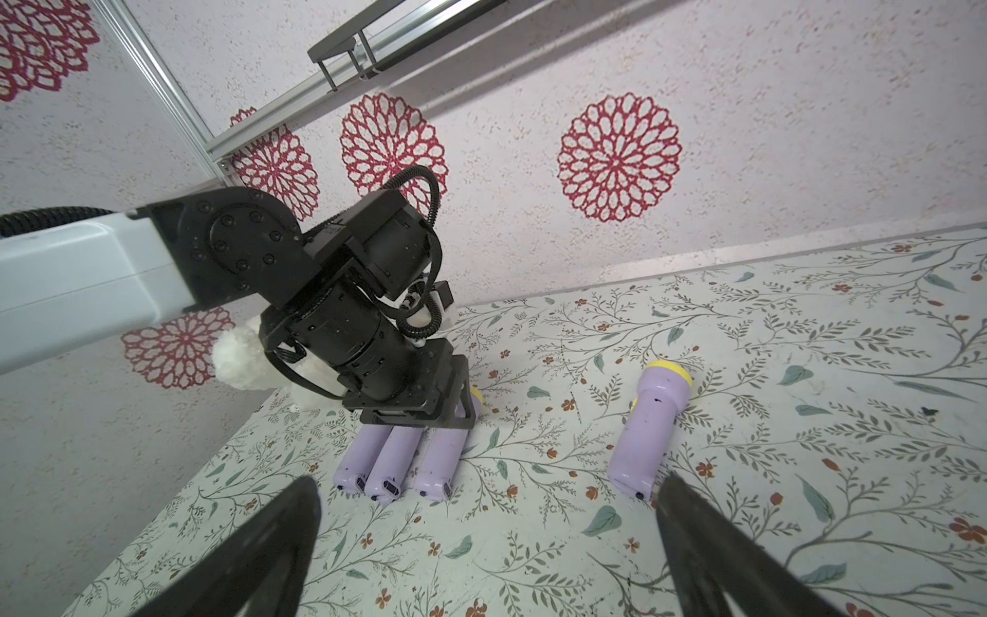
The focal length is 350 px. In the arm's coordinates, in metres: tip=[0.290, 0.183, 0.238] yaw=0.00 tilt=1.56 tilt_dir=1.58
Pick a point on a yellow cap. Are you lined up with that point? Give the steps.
Yellow cap: at (659, 363)
Where the gripper would land if lowered straight down: below the picture
Offset right in the picture ≈ 0.106 m
Offset up in the picture ≈ 0.220 m
Picture right, in the arm's axes = (cos(yaw), sin(yaw)) = (cos(0.00), sin(0.00)) = (1.000, 0.000)
Picture up, in the arm's axes = (-sin(yaw), cos(yaw)) = (0.000, 1.000)
Move = offset right × picture right + offset up × picture up = 0.106 × (1.000, 0.000) + 0.220 × (0.000, 1.000) = (0.106, 0.220) m
Target = tip + move = (0.290, 0.183) + (0.106, 0.220) = (0.396, 0.403) m
Length of the move = √(0.106² + 0.220²) = 0.244 m
Lined up (within 0.02 m)? 0.244 ≥ 0.02, so no
